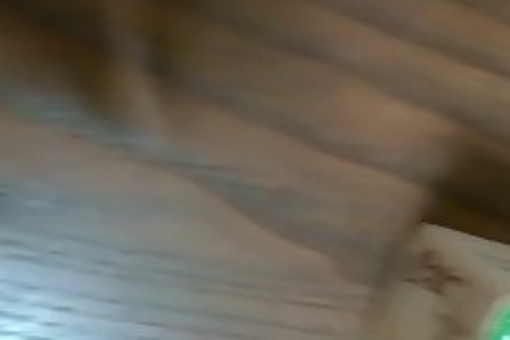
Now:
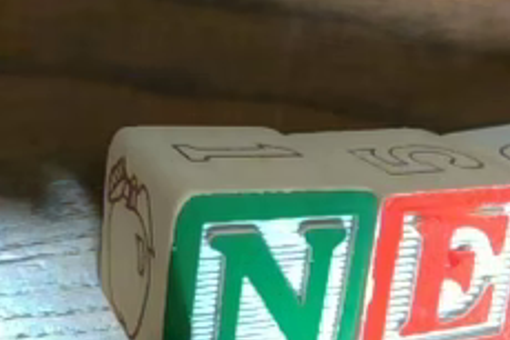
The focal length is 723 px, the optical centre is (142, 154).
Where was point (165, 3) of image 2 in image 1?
[486, 139]
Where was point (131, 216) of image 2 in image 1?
[433, 297]
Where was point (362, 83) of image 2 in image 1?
out of view
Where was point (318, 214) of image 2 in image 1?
out of view
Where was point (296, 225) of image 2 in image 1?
out of view
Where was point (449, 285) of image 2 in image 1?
out of view
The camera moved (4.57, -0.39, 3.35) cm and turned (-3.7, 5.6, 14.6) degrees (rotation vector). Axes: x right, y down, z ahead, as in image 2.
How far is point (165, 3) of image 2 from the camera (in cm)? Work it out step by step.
In image 1: (486, 139)
Lens distortion: small
With the camera's turn undone = (486, 139) rotated by (3.7, -5.6, -14.6) degrees = (386, 19)
Shift in x = 386 - 165 = 221 px
Pixels from centre = 386 - 142 = 244 px
Depth = (focal length * move right - pixels from centre * move ahead) / shift = (723 * 4.57 - 244 * 3.35) / 221 = (3304.11 - 817.4) / 221 = 2486.71 / 221 = 11.3 cm
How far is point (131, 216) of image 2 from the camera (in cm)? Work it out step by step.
In image 1: (433, 297)
Lens distortion: small
With the camera's turn undone = (433, 297) rotated by (3.7, -5.6, -14.6) degrees = (372, 180)
Shift in x = 372 - 131 = 241 px
Pixels from centre = 372 - 142 = 230 px
Depth = (focal length * move right - pixels from centre * move ahead) / shift = (723 * 4.57 - 230 * 3.35) / 241 = (3304.11 - 770.5) / 241 = 2533.61 / 241 = 10.5 cm
